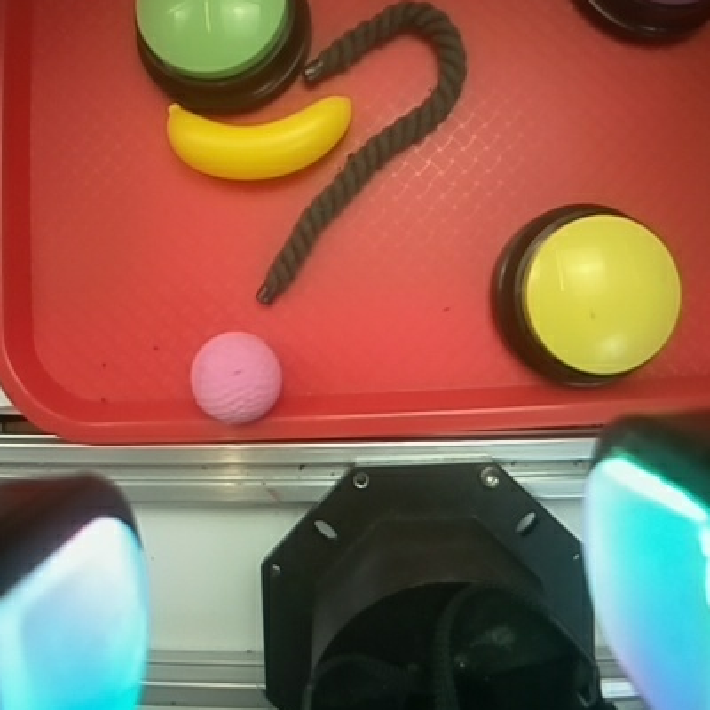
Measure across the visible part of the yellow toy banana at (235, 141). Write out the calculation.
Physical size ≈ 8.6 cm
Edges: (173, 145), (343, 135)
Size in the image = √((343 - 173)² + (145 - 135)²) = 170 px
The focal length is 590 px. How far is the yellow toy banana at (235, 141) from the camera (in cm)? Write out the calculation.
Distance = focal length · physical size / size in the image = 590 · 8.6 / 170 = 29.8 cm
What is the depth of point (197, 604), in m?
0.287
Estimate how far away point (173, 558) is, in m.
0.286
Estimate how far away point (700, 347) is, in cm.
29.9
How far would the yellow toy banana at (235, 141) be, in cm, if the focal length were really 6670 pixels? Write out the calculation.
Distance = focal length · physical size / size in the image = 6670 · 8.6 / 170 = 337.4 cm
